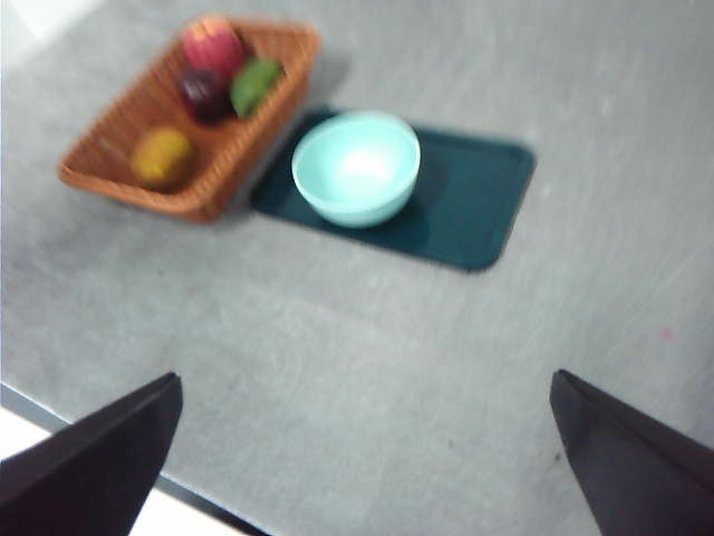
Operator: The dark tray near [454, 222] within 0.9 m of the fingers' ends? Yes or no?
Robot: yes
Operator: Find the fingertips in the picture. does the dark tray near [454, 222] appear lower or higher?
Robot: higher
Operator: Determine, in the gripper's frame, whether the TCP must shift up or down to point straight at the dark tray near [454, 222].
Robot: down
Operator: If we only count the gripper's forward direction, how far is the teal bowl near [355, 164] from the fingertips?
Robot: ~41.2 cm
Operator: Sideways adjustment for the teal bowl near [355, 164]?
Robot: 1.1 cm to the left
